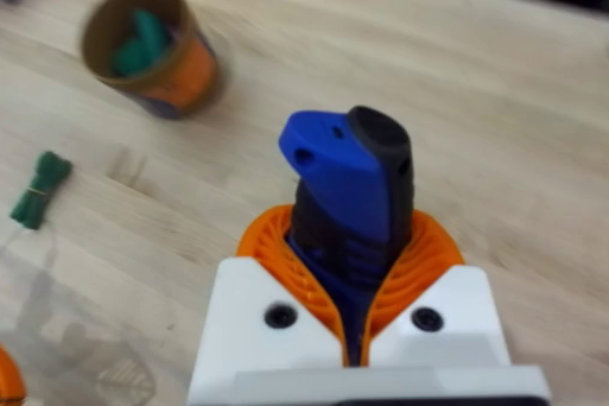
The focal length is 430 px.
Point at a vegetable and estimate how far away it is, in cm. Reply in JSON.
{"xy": [38, 189], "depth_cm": 57.9}
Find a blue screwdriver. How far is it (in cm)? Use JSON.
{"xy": [342, 166], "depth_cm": 15.3}
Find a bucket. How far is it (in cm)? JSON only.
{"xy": [151, 54], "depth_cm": 54.7}
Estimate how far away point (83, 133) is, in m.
0.62
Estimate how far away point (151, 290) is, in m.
0.51
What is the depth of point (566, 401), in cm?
39.7
